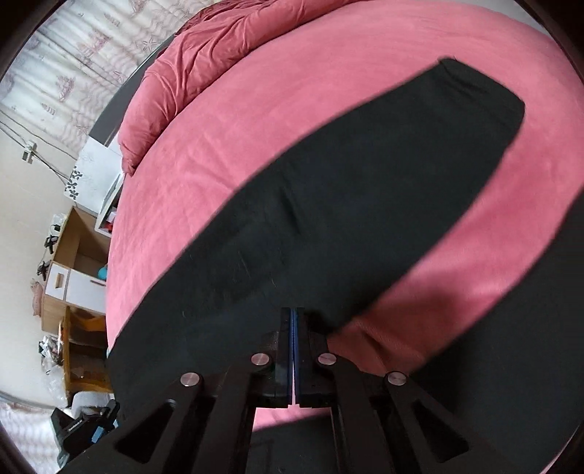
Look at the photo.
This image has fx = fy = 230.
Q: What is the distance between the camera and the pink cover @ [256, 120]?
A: It's roughly 0.343 m from the lens.
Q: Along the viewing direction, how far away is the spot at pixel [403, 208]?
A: Roughly 0.157 m.
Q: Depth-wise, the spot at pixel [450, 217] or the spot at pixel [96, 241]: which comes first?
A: the spot at pixel [450, 217]
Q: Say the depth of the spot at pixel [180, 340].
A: I'd estimate 0.225 m.
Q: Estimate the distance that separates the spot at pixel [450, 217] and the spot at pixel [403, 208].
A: It's about 0.039 m.
